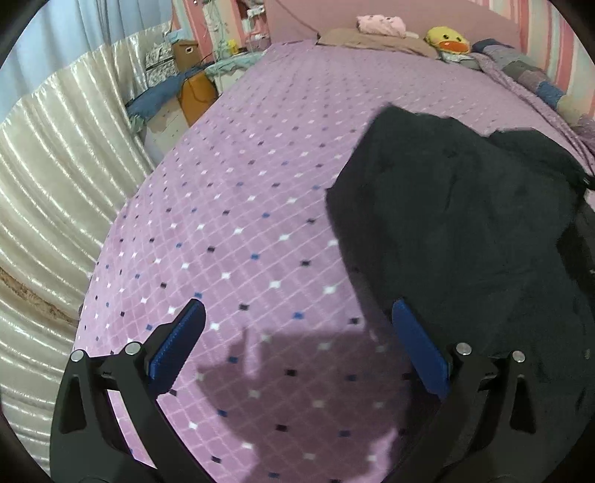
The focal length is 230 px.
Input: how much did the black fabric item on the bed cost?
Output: can't tell from the photo
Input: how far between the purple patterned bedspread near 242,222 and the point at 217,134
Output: 27.1cm.
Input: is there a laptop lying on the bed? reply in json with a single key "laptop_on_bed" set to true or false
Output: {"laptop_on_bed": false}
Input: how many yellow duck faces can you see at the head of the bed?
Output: just one
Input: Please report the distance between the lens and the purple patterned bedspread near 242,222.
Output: 28.5cm.
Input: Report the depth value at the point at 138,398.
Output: 3.9cm.
